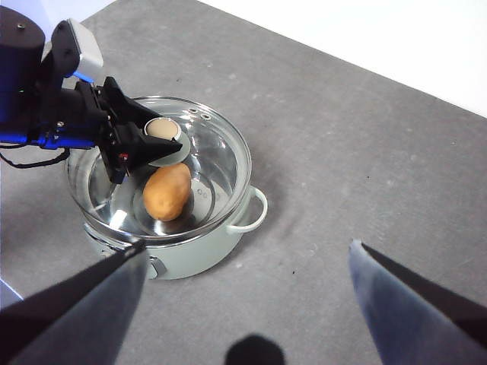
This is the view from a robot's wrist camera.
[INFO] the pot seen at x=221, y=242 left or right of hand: left
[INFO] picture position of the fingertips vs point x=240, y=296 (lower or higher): higher
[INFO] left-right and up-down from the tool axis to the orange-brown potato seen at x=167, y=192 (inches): left: 4.6; down: 4.7
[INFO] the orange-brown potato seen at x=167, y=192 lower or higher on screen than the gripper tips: higher
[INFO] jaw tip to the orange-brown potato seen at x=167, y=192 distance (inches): 14.8
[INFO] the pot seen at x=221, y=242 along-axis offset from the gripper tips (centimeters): 28.8
